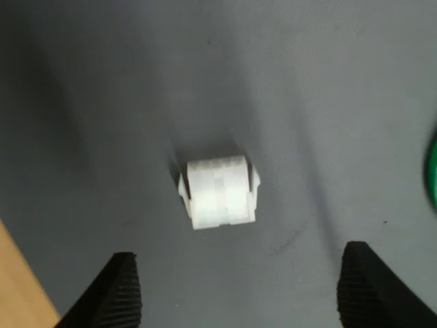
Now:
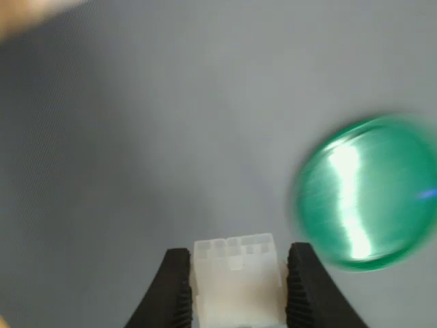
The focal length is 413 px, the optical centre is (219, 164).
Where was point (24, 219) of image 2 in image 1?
[90, 105]
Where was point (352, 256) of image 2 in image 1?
out of view
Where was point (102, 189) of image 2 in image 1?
[208, 82]
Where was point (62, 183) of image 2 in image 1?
[153, 61]
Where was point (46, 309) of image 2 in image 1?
[98, 235]
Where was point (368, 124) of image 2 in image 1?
out of view
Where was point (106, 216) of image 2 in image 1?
[204, 123]
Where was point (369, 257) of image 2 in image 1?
out of view
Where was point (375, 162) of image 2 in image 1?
out of view
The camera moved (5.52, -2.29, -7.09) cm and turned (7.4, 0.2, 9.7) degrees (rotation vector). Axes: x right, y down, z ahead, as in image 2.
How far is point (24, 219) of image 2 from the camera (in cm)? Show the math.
In image 1: (90, 105)
Lens distortion: small
With the camera's turn undone = (90, 105) rotated by (-7.4, -0.2, -9.7) degrees = (86, 181)
Parallax in x = 86 − 24 = 62 px
Pixels from centre = 86 − 219 = -133 px
Depth = (focal length × move right − pixels from centre × move ahead) ÷ parallax = (413 × 5.52 − (-133) × (-7.09)) ÷ 62 = (2279.76 − 942.97) ÷ 62 = 1336.79 ÷ 62 = 21.6 cm
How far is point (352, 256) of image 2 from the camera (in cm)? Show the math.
In image 1: out of view, so can't triangulate
Depth by eye ≈ 25.6 cm
